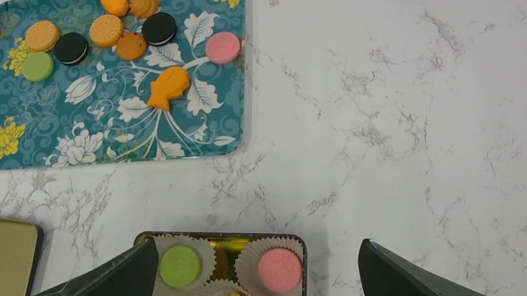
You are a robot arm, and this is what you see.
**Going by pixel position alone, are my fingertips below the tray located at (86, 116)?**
yes

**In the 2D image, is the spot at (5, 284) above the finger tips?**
no

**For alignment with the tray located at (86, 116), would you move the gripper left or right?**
left

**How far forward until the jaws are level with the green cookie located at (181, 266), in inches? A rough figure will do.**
5

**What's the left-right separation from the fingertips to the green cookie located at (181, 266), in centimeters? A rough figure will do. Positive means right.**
-8

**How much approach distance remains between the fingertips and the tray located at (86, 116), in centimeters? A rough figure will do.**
31

